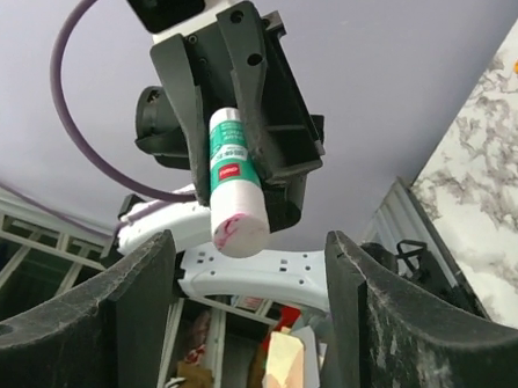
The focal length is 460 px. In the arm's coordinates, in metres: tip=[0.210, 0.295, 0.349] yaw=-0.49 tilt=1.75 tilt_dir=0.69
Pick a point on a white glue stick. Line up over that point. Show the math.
White glue stick: pixel (241, 231)
Going straight down, the gripper lands at: (248, 241)
Offset right in the picture ≈ 0.002 m
Offset up in the picture ≈ 0.003 m
Picture right, in the arm's axes = (cos(yaw), sin(yaw)) = (cos(-0.49), sin(-0.49)) = (0.882, -0.471)
Picture up, in the arm's axes = (-sin(yaw), cos(yaw)) = (0.471, 0.882)
Move = offset right × picture right + offset up × picture up = 0.002 × (0.882, -0.471) + 0.003 × (0.471, 0.882) = (0.003, 0.002) m
New position = tip + move = (0.210, 0.295) + (0.003, 0.002) = (0.213, 0.297) m
Distance to move = √(0.003² + 0.002²) = 0.004 m
Lined up already (within 0.02 m)? 0.004 < 0.02, so yes
